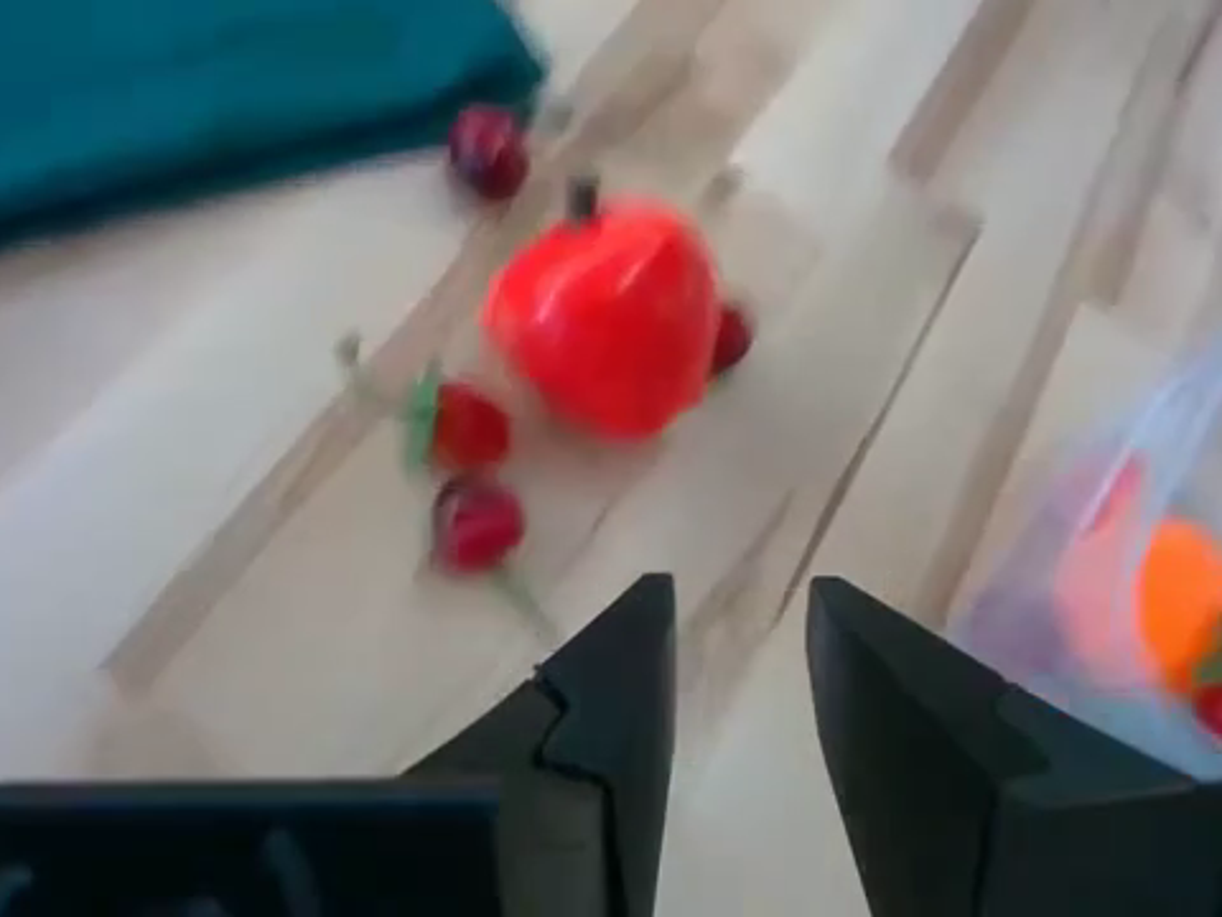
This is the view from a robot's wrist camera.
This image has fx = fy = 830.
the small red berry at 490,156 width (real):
0.022 m
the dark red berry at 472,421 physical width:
0.020 m
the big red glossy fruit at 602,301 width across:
0.055 m
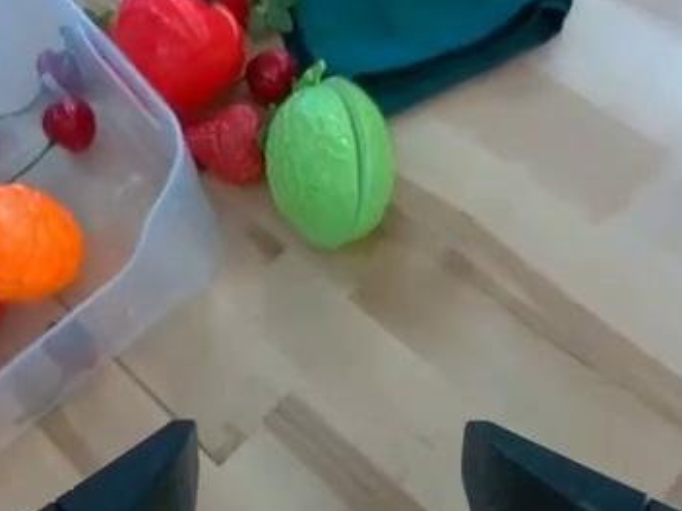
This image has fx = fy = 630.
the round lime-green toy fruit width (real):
0.058 m
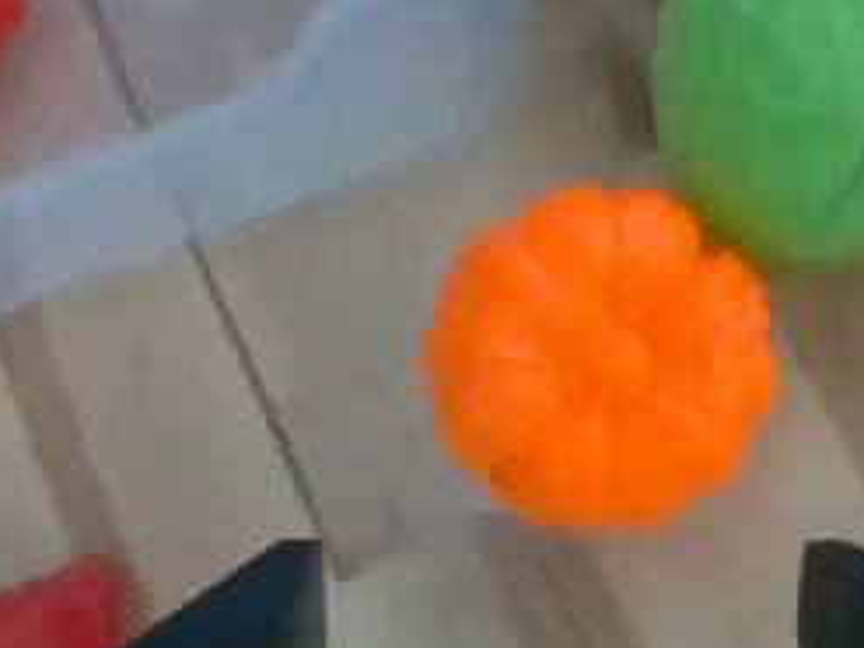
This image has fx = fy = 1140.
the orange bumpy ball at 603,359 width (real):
0.050 m
